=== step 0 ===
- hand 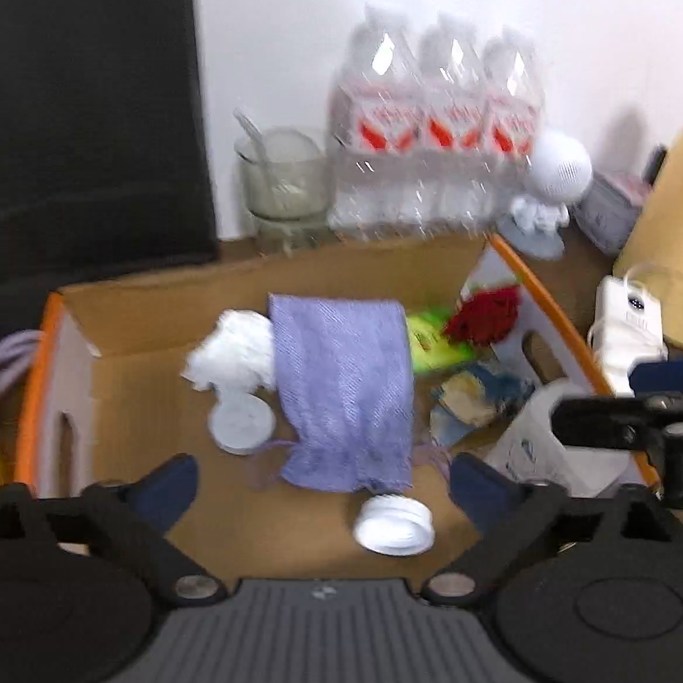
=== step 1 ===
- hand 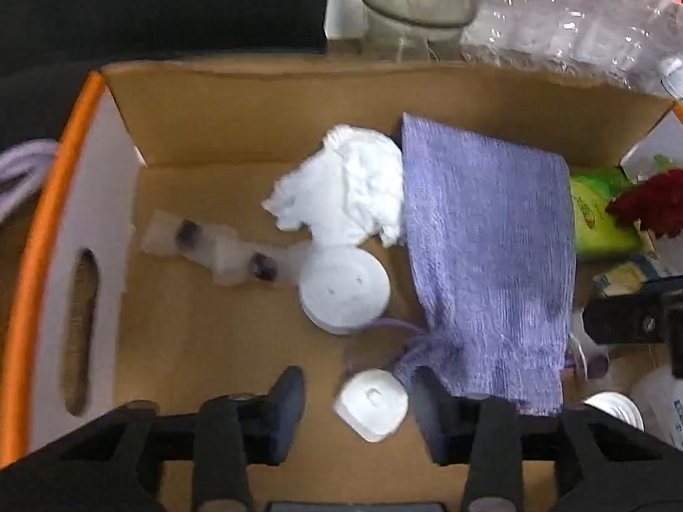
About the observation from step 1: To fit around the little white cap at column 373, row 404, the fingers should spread 2.9 centimetres.
